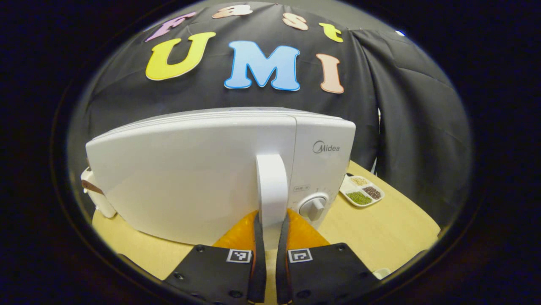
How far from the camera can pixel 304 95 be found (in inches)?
24.62

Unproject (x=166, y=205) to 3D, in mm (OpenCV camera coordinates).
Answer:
(-138, 77, 128)

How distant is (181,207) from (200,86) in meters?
0.565

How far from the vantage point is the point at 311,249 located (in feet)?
0.216

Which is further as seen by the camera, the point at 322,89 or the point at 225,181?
the point at 322,89

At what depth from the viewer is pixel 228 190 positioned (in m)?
0.135

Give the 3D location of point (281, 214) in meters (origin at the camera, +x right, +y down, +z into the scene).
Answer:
(0.010, 0.062, 0.114)

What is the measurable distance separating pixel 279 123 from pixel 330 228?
31.1cm

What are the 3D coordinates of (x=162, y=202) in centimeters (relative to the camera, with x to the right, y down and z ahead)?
(-14.3, 7.1, 12.4)

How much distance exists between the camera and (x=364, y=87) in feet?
2.155

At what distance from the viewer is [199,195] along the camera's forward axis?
13.1 cm

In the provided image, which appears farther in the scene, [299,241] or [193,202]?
[193,202]

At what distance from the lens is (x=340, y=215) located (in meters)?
0.304

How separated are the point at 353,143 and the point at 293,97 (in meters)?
0.520

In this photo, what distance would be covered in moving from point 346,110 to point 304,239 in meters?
0.852

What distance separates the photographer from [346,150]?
0.479ft

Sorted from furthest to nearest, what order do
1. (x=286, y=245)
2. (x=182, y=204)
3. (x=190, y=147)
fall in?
(x=182, y=204) → (x=190, y=147) → (x=286, y=245)

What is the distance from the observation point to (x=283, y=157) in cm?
13.2

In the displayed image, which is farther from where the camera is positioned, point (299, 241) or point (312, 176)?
point (312, 176)

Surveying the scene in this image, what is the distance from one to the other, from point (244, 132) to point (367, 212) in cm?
42.4

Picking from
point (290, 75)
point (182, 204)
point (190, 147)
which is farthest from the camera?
point (290, 75)

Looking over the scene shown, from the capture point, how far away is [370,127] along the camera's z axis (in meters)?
0.744

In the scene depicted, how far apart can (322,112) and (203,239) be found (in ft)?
2.551
